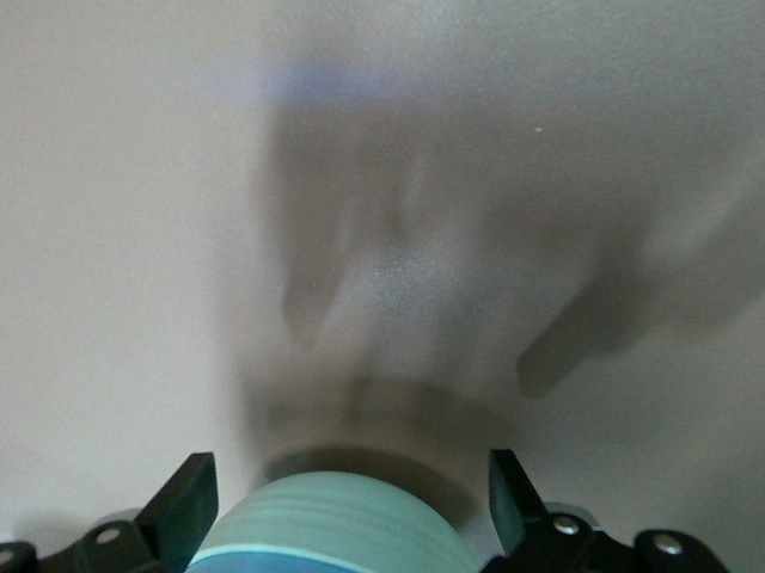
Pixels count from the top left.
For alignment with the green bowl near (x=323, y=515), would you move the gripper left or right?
left

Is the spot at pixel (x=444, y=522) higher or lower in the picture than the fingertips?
lower

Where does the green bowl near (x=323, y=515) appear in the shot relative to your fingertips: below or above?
below

